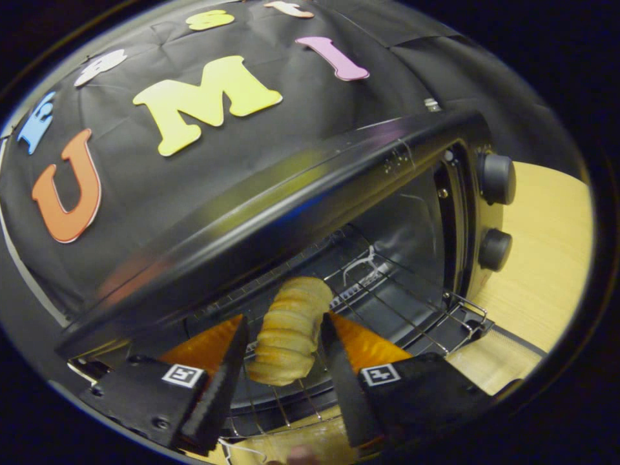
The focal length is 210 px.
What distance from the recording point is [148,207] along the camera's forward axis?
14.66 inches

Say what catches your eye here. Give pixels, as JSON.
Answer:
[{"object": "black toaster oven", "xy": [281, 200]}, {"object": "lowered door", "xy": [507, 361]}, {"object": "light wooden table", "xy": [546, 258]}, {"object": "wire rack", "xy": [403, 303]}, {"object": "golden ridged bread roll", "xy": [291, 329]}]

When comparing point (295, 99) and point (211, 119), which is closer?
point (211, 119)

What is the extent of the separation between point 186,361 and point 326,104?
639mm

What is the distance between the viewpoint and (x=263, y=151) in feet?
1.464

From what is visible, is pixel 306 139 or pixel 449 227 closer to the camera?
pixel 449 227

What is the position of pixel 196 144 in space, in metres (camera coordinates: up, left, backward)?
(0.236, 0.252, -0.396)

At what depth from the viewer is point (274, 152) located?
0.454m

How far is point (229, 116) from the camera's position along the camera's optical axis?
16.18 inches

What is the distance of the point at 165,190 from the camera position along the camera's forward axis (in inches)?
15.05

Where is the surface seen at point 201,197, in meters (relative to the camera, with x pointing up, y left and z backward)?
(0.090, 0.233, -0.413)

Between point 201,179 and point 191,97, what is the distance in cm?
27.9

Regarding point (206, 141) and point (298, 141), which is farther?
point (298, 141)

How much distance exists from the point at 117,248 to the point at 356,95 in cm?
82.0

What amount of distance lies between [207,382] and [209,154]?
0.483 meters

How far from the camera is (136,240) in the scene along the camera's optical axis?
0.368 m

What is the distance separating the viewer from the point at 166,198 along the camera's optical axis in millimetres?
386

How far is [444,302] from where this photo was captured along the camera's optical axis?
5.91 inches
